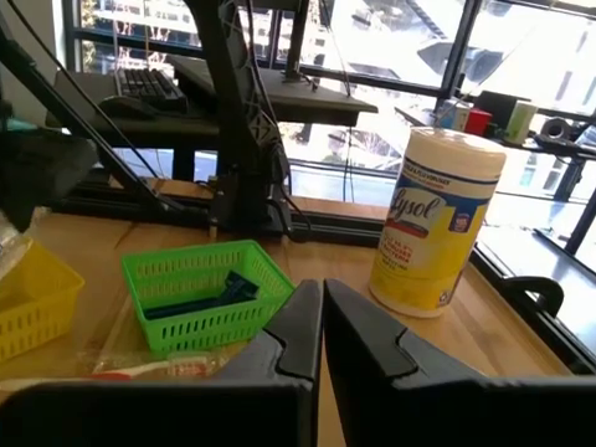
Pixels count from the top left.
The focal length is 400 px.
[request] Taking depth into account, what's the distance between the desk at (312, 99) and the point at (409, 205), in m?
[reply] 0.638
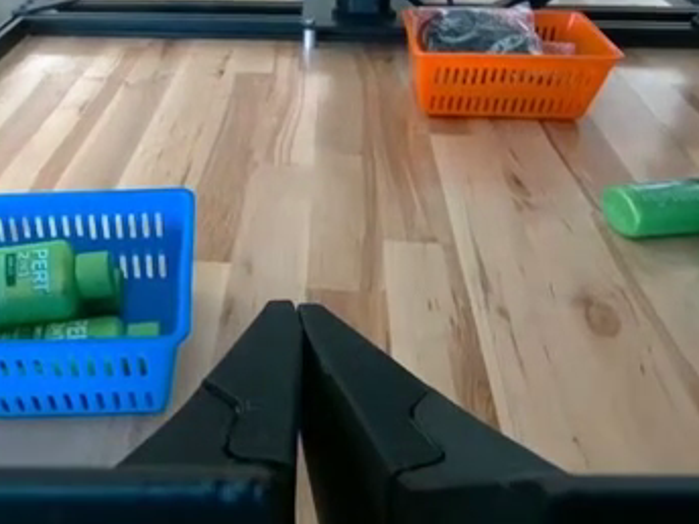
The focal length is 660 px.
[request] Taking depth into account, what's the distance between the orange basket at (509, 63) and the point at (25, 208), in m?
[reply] 0.369
